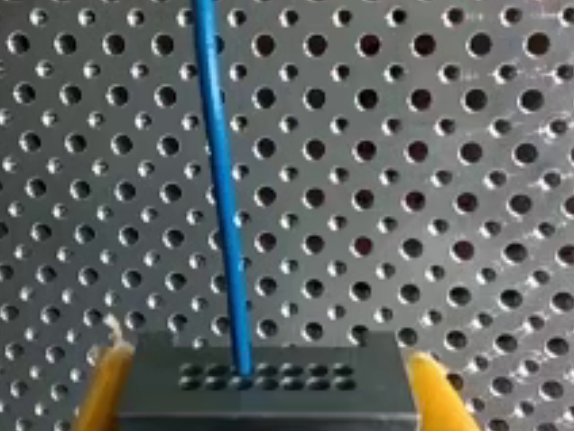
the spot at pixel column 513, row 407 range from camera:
35 centimeters
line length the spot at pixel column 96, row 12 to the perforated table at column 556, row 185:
19 centimeters
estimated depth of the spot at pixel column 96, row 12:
32 centimeters
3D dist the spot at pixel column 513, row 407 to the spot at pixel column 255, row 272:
12 centimeters
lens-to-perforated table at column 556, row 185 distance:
32 centimeters
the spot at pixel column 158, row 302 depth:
36 centimeters
